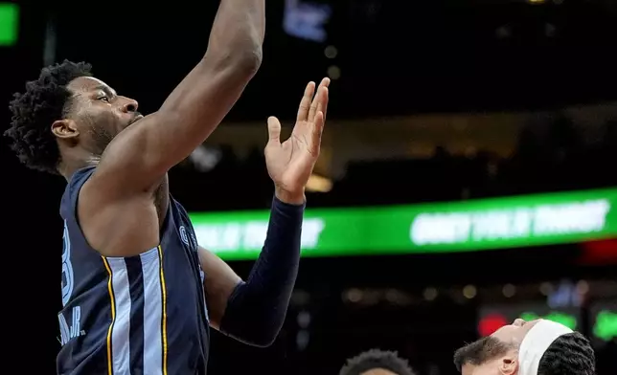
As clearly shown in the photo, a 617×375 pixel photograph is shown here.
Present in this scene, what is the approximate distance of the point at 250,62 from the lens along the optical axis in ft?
16.1

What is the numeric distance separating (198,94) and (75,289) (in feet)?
2.19

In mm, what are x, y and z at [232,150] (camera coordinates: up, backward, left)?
(506, -26828, 1046)

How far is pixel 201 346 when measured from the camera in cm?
506

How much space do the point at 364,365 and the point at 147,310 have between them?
4650mm

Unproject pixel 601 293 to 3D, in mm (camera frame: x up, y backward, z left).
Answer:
(-1305, -24094, -3609)

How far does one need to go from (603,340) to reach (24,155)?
1752 centimetres

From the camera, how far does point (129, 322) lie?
4.87 meters

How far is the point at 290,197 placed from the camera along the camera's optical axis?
18.7 feet

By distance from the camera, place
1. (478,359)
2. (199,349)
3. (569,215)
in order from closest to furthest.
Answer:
(199,349), (478,359), (569,215)

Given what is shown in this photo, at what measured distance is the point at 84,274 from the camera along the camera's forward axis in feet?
16.7

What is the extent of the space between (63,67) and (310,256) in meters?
19.3

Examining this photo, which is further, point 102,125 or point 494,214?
point 494,214

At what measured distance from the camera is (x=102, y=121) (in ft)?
18.5

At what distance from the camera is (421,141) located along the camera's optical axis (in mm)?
25969

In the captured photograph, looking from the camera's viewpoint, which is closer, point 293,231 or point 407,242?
point 293,231

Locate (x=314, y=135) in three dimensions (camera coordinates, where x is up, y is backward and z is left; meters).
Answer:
(0.15, -5.68, -0.02)

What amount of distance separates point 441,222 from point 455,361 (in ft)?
58.5

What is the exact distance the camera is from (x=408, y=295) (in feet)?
84.4

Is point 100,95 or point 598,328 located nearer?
point 100,95

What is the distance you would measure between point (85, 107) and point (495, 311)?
1970cm

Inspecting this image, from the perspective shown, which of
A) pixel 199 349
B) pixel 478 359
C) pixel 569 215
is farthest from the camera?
pixel 569 215

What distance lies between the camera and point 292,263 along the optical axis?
5.80 meters
